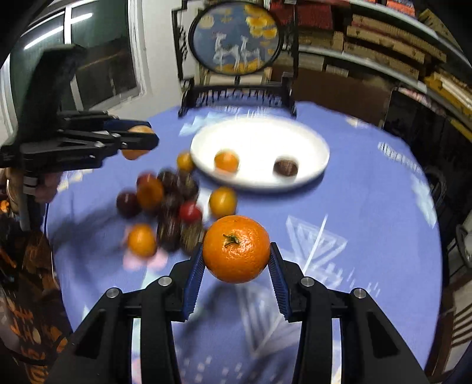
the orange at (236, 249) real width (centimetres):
4.2
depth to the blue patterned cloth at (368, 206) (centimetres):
23.6
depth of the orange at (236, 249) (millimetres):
101
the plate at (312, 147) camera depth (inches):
13.2
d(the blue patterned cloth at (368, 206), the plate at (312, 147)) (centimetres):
16.4
